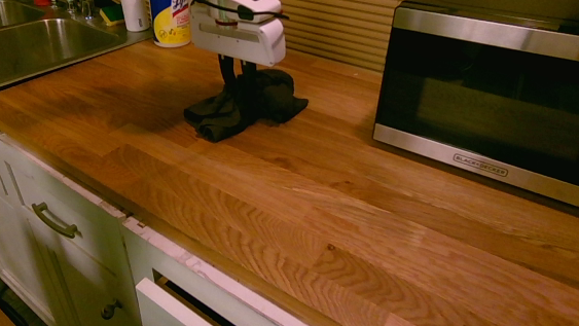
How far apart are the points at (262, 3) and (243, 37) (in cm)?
7.2
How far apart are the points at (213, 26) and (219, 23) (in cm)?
3.9
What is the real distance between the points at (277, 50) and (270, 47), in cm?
1.5
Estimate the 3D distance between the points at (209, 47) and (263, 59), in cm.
12.9
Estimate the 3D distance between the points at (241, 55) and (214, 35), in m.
0.07
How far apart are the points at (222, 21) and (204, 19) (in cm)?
6.1
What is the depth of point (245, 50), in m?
0.70
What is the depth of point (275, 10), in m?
0.65
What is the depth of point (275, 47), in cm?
65.8
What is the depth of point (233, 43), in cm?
70.8
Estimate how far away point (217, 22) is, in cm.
69.4
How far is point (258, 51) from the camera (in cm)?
67.9
